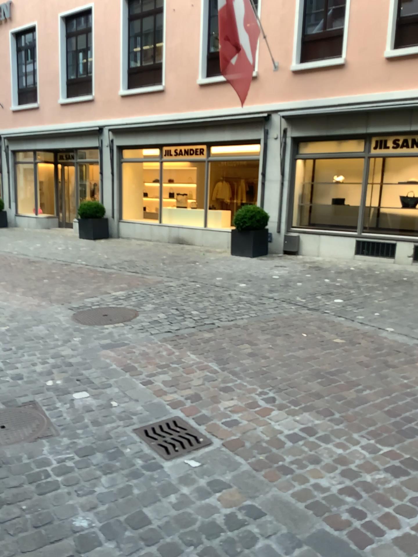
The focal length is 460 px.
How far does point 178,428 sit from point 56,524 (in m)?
0.94

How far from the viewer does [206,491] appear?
2104 millimetres

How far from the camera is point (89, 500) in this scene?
202cm

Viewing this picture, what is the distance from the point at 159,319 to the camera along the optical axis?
499 cm

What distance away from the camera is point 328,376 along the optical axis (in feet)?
11.4

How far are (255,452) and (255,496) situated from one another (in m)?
0.36

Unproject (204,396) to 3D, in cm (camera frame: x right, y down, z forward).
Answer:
(-2, 84, 314)

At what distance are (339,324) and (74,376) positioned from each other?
281 centimetres

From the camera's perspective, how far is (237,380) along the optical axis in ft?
11.1

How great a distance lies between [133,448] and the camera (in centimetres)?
246

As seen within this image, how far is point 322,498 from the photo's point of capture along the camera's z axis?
206 centimetres

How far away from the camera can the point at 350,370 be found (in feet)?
11.8

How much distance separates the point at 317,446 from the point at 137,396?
125cm

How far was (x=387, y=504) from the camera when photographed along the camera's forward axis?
2027mm

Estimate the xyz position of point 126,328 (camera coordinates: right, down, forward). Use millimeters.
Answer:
(-827, 568, 4668)

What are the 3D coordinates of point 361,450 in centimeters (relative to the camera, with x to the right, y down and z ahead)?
(82, 95, 246)
